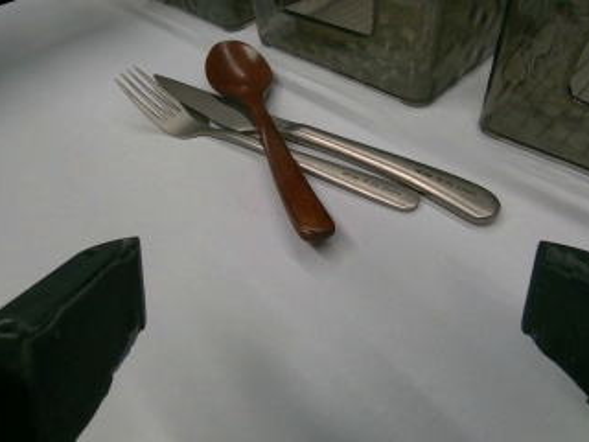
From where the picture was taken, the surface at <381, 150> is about 0.20 m away.
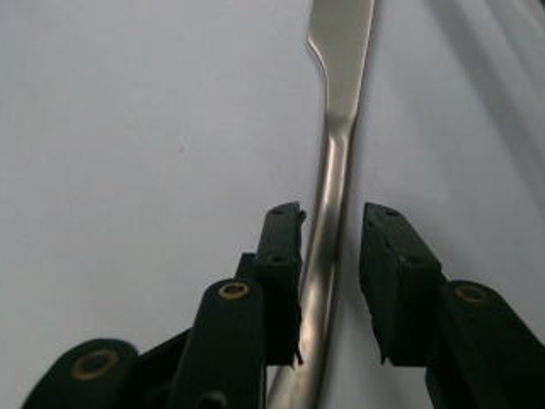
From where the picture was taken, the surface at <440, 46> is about 0.12 m away.
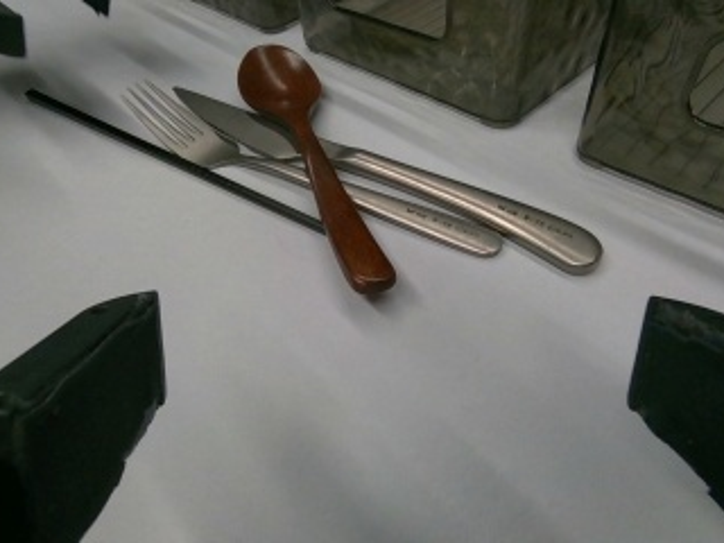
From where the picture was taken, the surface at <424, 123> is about 0.23 m away.
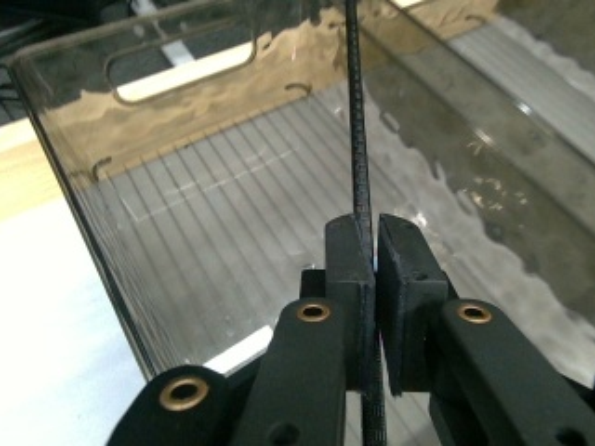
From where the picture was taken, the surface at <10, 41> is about 1.30 m away.
